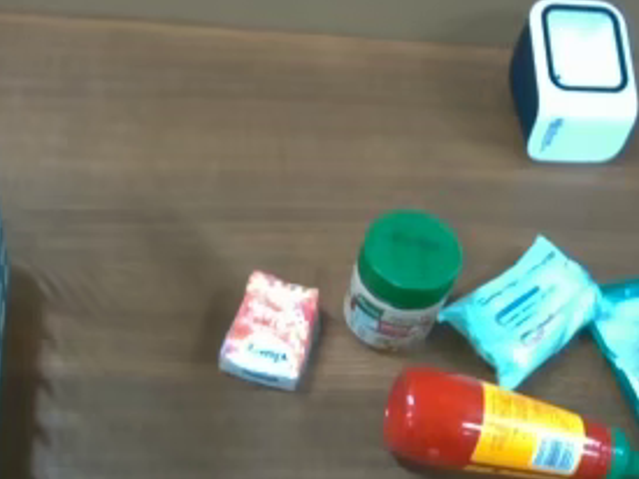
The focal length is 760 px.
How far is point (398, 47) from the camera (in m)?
0.735
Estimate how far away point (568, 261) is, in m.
0.570
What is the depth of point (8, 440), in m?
0.485
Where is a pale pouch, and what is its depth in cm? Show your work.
Location: (526, 312)
Endpoints: (497, 278), (558, 348)
Apparent span = sqrt((558 - 497)^2 + (348 - 278)^2) = 93 px
Real span: about 6.7 cm
Depth = focal length * real span / apparent span = 760 * 6.7 / 93 = 54.8 cm
